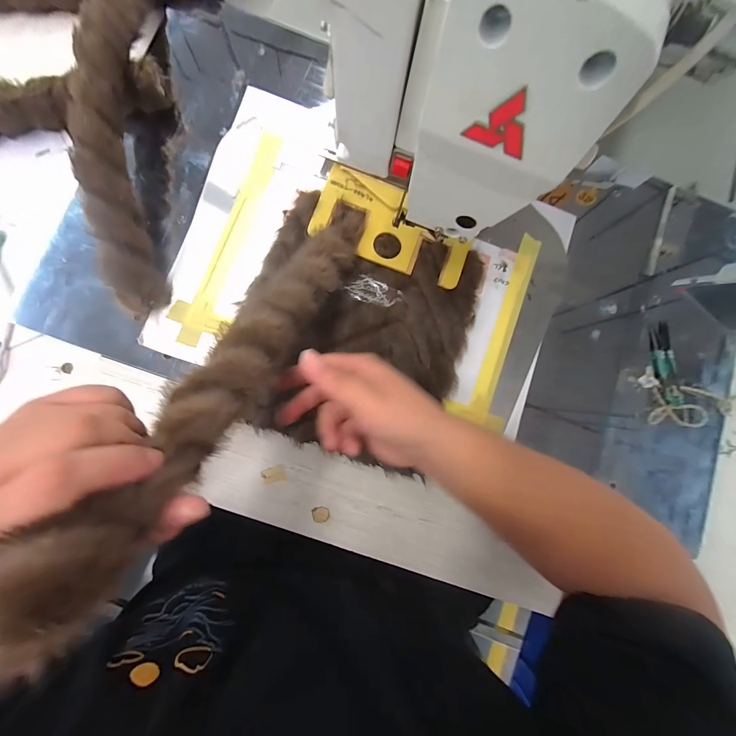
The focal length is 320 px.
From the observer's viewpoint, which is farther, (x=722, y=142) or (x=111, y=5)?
(x=722, y=142)

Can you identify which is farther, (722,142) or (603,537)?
(722,142)

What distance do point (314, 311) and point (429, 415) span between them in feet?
0.45

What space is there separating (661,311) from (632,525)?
282 mm

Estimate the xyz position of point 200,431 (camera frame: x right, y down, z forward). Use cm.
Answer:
(-9.8, 3.7, 18.6)

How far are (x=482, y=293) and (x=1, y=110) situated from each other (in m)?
0.57

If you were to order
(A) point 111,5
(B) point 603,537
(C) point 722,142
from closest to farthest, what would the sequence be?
(B) point 603,537
(A) point 111,5
(C) point 722,142

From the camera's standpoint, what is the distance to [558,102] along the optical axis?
0.16 m

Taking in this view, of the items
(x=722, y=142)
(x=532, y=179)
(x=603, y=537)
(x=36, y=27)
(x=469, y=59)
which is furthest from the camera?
(x=722, y=142)

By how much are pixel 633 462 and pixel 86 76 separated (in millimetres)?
703

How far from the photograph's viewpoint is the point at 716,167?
47.5 cm

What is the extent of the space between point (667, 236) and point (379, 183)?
38.1cm

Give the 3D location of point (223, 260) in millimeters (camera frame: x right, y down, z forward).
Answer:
(-163, -121, 357)

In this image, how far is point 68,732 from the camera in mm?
156

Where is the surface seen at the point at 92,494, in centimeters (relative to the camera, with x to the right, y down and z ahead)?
(-11.9, 5.5, 13.7)

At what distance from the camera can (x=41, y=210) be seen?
0.38 metres

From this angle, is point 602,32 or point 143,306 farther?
point 143,306

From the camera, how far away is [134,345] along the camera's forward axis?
34.1 centimetres

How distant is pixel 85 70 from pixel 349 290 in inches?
12.44

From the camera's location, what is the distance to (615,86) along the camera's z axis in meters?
0.15

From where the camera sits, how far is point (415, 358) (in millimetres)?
355

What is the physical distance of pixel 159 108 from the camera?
364 millimetres

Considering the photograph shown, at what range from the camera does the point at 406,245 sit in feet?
1.21
